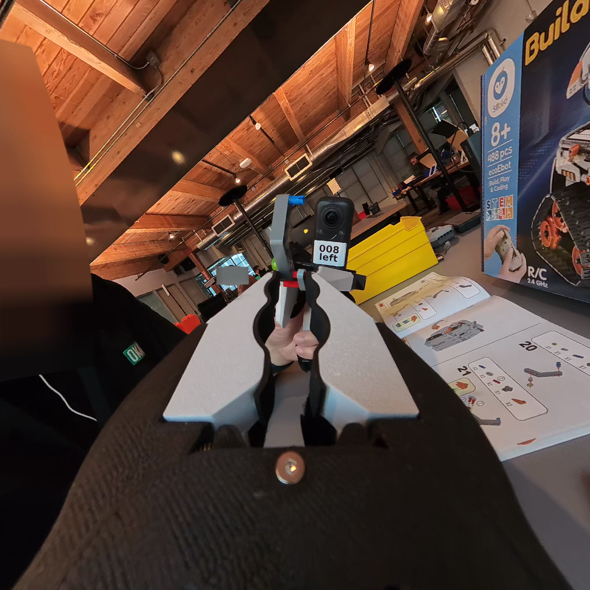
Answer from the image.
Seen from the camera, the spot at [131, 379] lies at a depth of 337 mm.
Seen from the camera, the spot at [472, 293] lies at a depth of 315 mm.
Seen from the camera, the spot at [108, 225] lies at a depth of 3753 mm.
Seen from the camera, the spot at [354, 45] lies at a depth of 3961 mm.
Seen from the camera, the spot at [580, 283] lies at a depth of 192 mm.
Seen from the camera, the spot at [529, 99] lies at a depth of 215 mm.
